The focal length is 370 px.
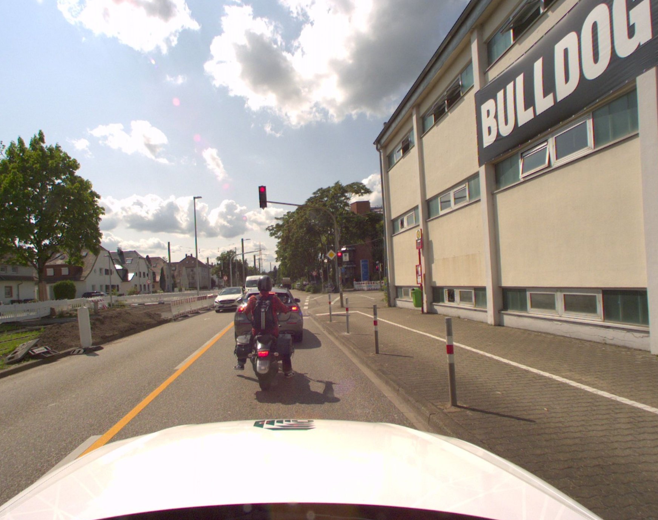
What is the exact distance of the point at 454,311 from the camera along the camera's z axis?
12.8 metres

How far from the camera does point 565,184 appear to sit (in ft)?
26.7

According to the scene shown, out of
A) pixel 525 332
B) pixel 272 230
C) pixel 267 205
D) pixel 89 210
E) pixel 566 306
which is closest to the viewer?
pixel 566 306

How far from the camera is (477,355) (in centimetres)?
670

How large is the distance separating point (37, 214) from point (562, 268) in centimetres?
2669

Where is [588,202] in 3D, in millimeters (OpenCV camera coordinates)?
(4689, -1017, 7616)

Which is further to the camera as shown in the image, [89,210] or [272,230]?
[272,230]

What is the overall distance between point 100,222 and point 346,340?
25.2 m

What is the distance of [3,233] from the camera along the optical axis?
20966mm

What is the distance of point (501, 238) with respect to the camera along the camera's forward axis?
10.2 m

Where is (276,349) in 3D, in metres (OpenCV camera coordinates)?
(-0.81, 1.30, 5.26)

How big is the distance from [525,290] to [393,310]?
7402mm

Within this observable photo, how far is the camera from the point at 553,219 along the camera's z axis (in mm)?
8457

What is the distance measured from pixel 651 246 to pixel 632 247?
498 mm

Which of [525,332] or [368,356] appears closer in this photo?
[368,356]

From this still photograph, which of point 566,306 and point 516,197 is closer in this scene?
point 566,306

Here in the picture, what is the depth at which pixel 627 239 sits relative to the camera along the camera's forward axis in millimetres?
6896

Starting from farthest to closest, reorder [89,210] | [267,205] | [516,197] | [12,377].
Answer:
[89,210] > [267,205] > [516,197] > [12,377]

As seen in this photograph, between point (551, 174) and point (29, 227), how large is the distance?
24.0 m

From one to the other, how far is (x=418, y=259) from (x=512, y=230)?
19.3 feet

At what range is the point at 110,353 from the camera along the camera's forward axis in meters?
8.50

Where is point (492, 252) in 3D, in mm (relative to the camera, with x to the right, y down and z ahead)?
(4191, -163, 10459)

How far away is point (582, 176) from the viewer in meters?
7.71
